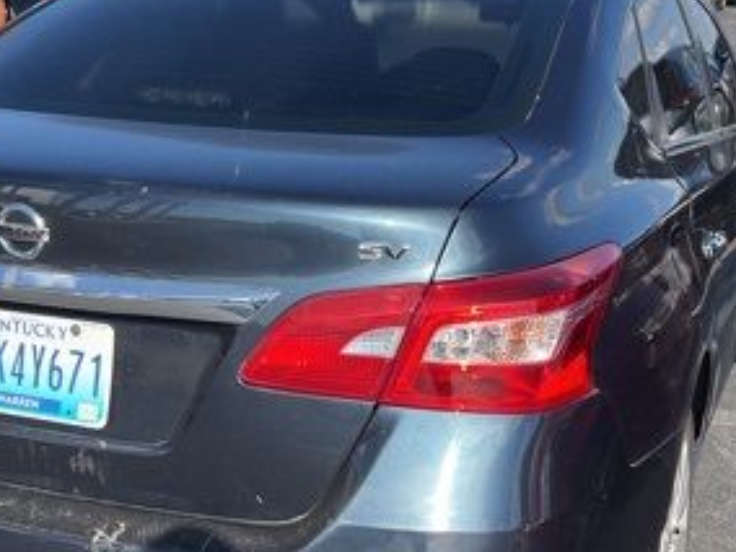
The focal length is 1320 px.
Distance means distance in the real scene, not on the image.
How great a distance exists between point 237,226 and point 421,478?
0.48 m

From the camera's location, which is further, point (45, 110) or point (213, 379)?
point (45, 110)

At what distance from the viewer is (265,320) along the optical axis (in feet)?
6.67

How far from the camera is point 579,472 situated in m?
2.13

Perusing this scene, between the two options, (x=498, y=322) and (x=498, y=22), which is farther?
(x=498, y=22)

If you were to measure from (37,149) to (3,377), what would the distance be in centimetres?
41

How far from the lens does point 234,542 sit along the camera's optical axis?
2.08m

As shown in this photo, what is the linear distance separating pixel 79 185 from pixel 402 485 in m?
0.72

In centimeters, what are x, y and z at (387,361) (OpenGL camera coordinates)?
(3, -13, -201)

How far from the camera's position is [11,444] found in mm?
2205

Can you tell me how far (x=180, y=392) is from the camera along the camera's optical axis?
2091 millimetres

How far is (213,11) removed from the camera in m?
3.07

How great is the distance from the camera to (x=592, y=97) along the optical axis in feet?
8.54

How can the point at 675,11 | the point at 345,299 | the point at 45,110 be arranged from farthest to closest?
the point at 675,11
the point at 45,110
the point at 345,299

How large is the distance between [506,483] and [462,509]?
8 cm

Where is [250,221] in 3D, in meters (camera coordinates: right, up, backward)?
(-0.18, 0.08, -2.06)

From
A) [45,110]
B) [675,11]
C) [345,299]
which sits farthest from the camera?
[675,11]

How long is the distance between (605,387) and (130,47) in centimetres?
138

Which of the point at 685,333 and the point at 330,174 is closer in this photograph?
the point at 330,174

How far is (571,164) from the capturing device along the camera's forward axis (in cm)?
236

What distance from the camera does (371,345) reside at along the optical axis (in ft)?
6.60

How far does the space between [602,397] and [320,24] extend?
1197 mm

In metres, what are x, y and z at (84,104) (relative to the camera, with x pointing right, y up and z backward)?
(-0.58, 0.35, -2.69)
